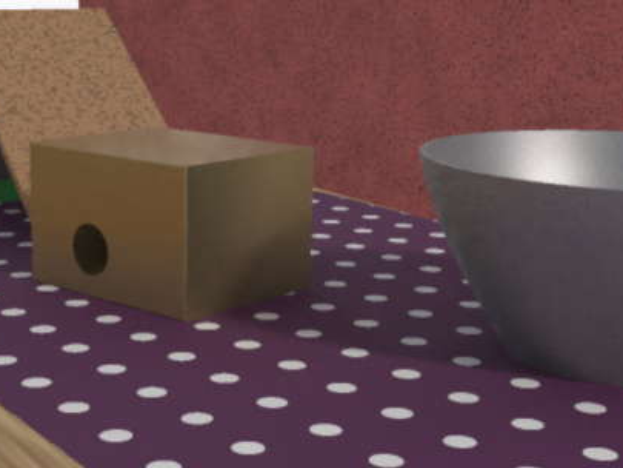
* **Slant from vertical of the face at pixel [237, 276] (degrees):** 0
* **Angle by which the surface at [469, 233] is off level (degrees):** 66
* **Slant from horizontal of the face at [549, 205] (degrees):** 77
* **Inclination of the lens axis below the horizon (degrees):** 12
